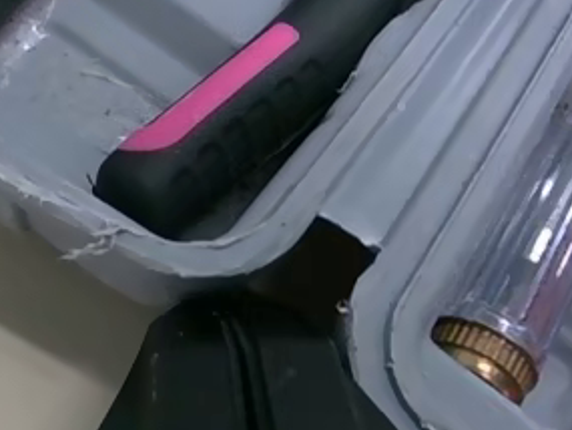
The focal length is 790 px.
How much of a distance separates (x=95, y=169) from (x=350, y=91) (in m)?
0.03

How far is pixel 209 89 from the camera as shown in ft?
0.32

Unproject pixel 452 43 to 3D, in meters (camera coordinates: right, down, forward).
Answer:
(0.020, -0.021, 0.101)

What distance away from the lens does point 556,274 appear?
3.94 inches

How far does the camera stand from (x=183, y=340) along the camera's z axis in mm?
72

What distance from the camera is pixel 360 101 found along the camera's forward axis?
93mm

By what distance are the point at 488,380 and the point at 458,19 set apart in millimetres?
43

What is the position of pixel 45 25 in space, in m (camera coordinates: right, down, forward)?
(-0.032, -0.025, 0.104)

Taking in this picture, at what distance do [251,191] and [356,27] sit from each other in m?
0.03

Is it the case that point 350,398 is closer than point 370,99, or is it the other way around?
point 350,398

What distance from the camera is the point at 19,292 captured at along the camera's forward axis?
0.09m

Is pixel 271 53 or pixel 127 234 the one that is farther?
pixel 271 53

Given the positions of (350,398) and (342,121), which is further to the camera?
(342,121)

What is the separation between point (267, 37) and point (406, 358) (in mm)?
45

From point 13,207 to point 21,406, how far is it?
2.5 centimetres

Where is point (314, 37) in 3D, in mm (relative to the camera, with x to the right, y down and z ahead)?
(3, -22, 100)

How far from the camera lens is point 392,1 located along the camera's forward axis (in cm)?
10.5

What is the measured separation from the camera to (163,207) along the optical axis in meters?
0.09

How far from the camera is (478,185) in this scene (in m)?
0.10

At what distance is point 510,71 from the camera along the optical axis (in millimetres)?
102
